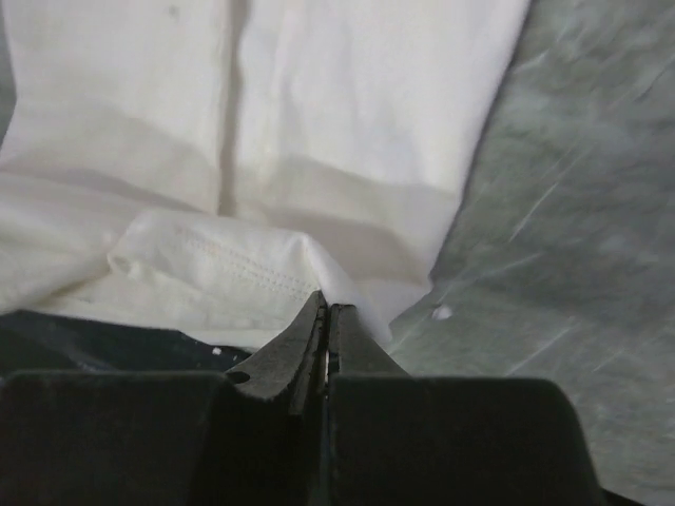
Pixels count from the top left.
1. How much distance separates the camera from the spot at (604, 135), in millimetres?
Roughly 158 mm from the viewpoint.
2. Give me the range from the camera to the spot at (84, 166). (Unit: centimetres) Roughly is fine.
Estimated at 24 cm.
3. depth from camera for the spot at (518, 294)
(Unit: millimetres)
I'd estimate 193 mm.
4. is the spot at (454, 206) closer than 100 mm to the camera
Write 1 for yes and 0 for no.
0
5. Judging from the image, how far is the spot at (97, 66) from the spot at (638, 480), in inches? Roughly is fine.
Roughly 14 in in a straight line.
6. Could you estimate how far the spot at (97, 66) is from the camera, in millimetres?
Approximately 214 mm.
